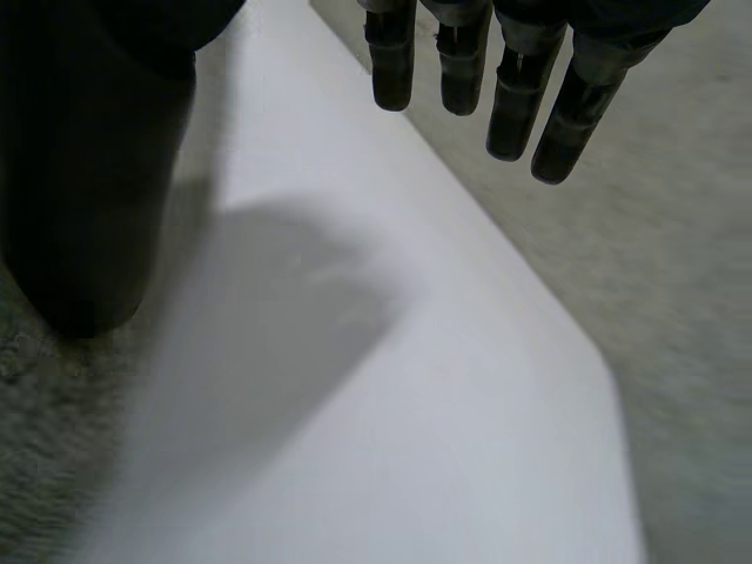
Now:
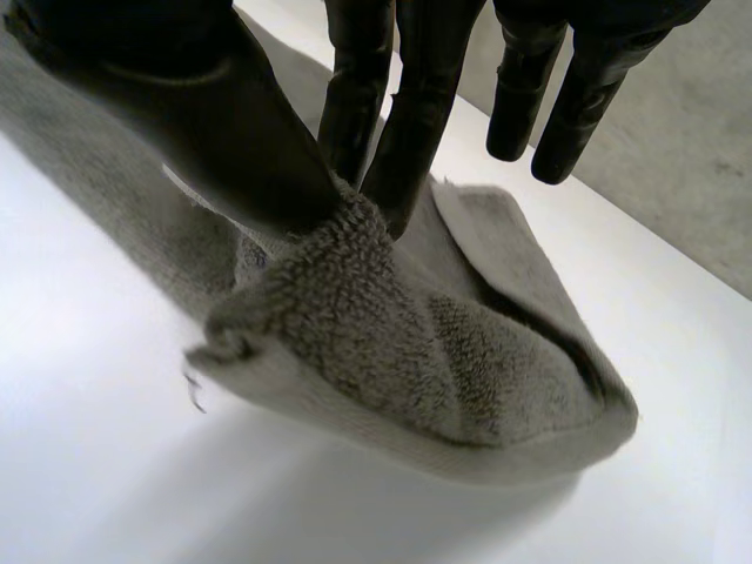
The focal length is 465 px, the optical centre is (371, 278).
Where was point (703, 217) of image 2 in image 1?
[530, 199]
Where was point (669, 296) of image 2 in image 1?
[483, 284]
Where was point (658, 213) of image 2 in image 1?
[488, 184]
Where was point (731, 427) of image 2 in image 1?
[524, 469]
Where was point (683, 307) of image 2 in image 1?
[495, 299]
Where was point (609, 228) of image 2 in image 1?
[434, 190]
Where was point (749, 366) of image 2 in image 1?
[547, 377]
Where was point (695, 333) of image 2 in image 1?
[502, 334]
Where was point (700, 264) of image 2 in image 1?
[517, 250]
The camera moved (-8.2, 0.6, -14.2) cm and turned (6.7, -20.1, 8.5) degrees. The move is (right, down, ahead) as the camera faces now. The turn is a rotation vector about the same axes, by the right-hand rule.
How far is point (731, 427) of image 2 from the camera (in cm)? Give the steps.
Same point in image 1: (524, 469)
Lens distortion: small
Without the rotation = (524, 469) rotated by (-6.7, 20.1, -8.5) degrees = (800, 544)
Parallax in y = 544 − 427 = 117 px
Pixels from centre = 544 − 278 = 266 px
Depth = (focal length × move down − pixels from centre × move ahead) ÷ parallax = (465 × 0.6 − 266 × (-14.2)) ÷ 117 = (279 − (-3777.2)) ÷ 117 = 4056.2 ÷ 117 = 34.7 cm
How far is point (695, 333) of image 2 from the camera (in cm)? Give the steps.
Same point in image 1: (502, 334)
Lens distortion: small
Without the rotation = (502, 334) rotated by (-6.7, 20.1, -8.5) degrees = (726, 369)
Parallax in y = 369 − 333 = 36 px
Pixels from centre = 369 − 278 = 91 px
Depth = (focal length × move down − pixels from centre × move ahead) ÷ parallax = (465 × 0.6 − 91 × (-14.2)) ÷ 36 = (279 − (-1292.2)) ÷ 36 = 1571.2 ÷ 36 = 43.6 cm
